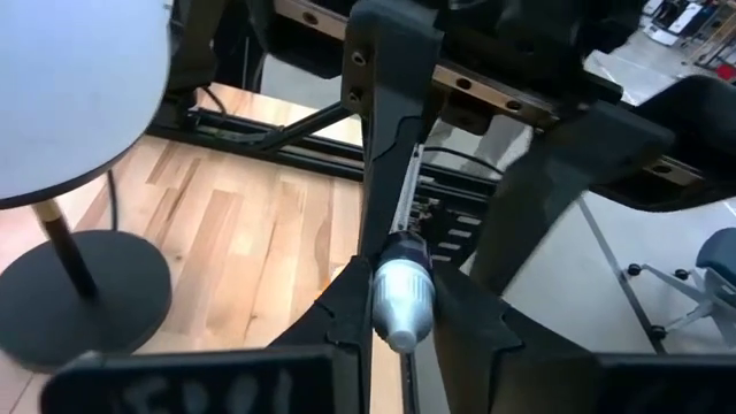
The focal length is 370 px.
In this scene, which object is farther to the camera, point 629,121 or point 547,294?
point 547,294

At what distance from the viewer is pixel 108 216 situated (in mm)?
461

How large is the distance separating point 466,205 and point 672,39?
608.3cm

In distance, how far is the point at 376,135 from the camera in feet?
0.381

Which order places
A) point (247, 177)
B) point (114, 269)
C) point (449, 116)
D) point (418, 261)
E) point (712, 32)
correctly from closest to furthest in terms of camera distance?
point (418, 261) < point (449, 116) < point (114, 269) < point (247, 177) < point (712, 32)

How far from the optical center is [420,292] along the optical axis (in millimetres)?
89

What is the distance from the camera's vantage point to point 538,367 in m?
0.054

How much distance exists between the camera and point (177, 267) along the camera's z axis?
0.447 m

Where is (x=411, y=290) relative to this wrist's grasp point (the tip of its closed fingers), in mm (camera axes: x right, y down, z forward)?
(-1, 0, -21)

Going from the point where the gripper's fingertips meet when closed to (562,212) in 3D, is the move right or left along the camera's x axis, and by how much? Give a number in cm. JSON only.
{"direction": "right", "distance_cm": 5.1}

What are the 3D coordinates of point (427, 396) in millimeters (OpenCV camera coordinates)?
(66, 219, 437)

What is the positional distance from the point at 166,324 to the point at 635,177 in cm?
43.6

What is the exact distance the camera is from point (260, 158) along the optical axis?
1.987 feet

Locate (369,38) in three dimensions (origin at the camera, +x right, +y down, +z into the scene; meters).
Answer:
(0.000, -0.054, 0.116)

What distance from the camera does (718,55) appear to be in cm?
450.8

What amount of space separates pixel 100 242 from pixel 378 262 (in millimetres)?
429

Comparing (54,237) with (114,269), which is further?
(114,269)

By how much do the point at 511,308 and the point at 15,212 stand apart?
566mm

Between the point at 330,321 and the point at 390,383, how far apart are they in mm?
412

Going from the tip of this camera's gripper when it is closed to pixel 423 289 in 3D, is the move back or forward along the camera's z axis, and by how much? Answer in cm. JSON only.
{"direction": "back", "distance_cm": 1.9}

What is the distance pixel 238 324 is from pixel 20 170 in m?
0.289

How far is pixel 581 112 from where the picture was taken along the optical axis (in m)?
0.125

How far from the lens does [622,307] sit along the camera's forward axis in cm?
193.5

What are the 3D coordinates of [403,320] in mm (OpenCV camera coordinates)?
(7, 24, 82)

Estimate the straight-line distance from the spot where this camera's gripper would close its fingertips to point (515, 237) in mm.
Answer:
39

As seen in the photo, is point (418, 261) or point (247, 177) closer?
point (418, 261)

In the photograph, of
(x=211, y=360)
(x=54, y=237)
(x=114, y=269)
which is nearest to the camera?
(x=211, y=360)
